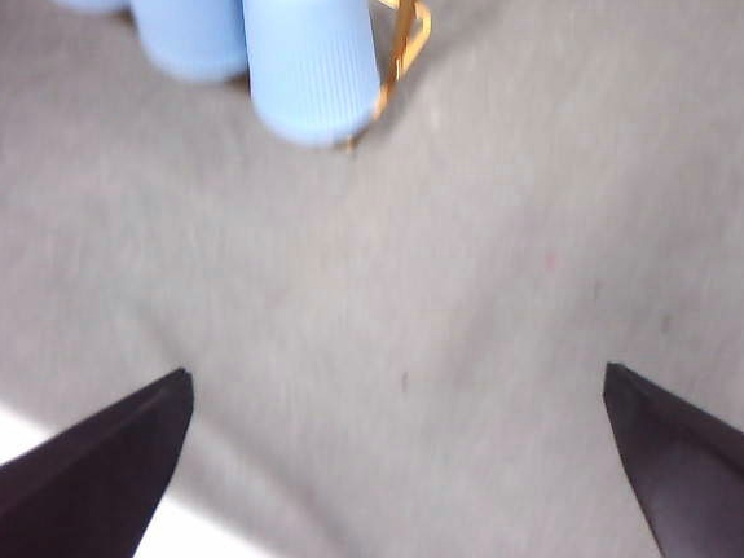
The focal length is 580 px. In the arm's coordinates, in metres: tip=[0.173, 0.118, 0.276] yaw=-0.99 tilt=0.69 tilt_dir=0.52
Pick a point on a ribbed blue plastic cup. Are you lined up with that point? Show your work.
Ribbed blue plastic cup: at (316, 82)
Where the gripper would land, going straight down: (375, 418)
Error right in the image ≈ -0.040 m
Error up in the image ≈ 0.172 m
Image right, in the arm's axes = (cos(yaw), sin(yaw)) = (cos(-0.99), sin(-0.99)) = (0.549, -0.836)
Image up, in the arm's axes = (-sin(yaw), cos(yaw)) = (0.836, 0.549)
Move = error right · image right + error up · image up = -0.040 · (0.549, -0.836) + 0.172 · (0.836, 0.549) = (0.122, 0.128) m
New position = tip + move = (0.173, 0.118) + (0.122, 0.128) = (0.295, 0.246) m
Distance to move = √(0.122² + 0.128²) = 0.177 m
Lined up (within 0.02 m)? 0.177 ≥ 0.02, so no
